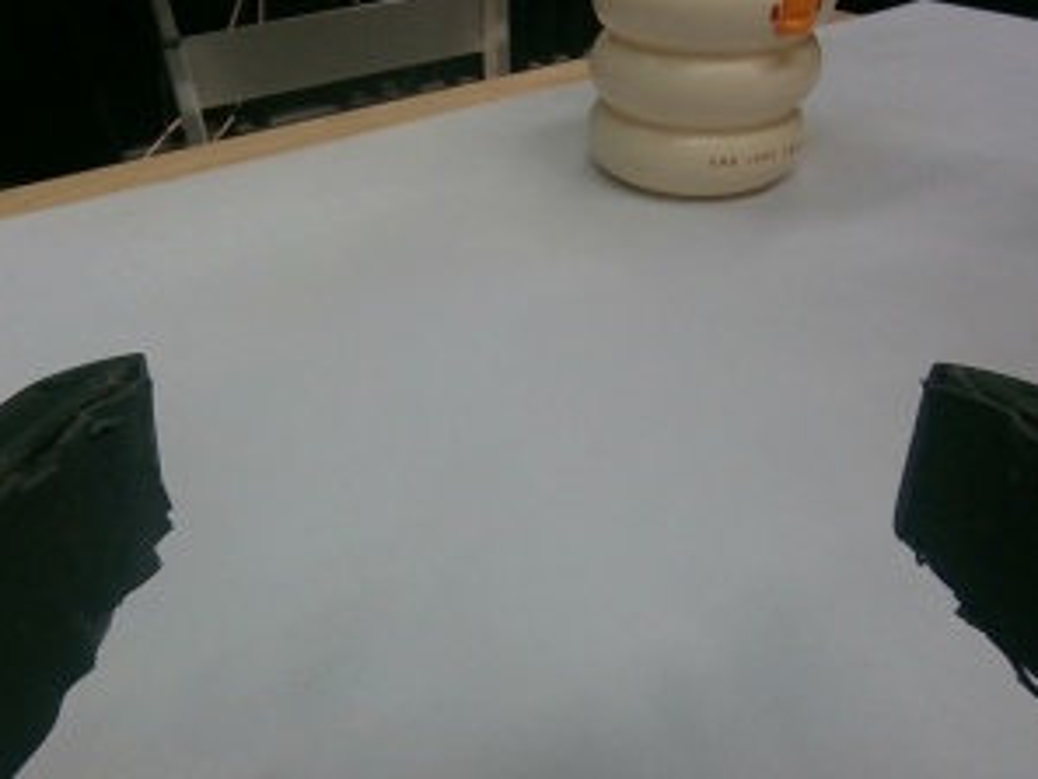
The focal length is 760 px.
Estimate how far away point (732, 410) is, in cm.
23.5
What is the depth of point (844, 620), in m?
0.176
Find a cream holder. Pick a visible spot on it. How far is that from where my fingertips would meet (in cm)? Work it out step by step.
Where the fingertips would meet: pixel (526, 403), depth ~ 11.2 cm
Cream holder: pixel (707, 57), depth ~ 31.0 cm
Ahead = object depth - fingertip depth = 31.0 - 11.2 = 19.8 cm
Right of the fingertips ~ 9.4 cm
Down from the fingertips ~ -13.1 cm
Distance = sqrt(ahead**2 + right**2 + down**2) = sqrt(19.8**2 + 9.4**2 + (-13.1)**2) = 25.5 cm
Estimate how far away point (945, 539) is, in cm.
8.0
